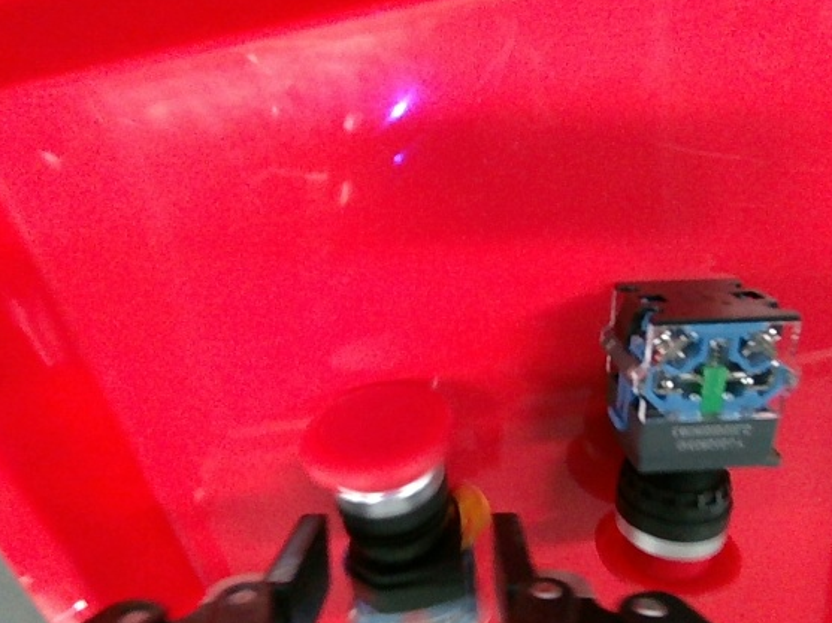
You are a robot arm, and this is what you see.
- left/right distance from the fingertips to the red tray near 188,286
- 2.2 inches left.
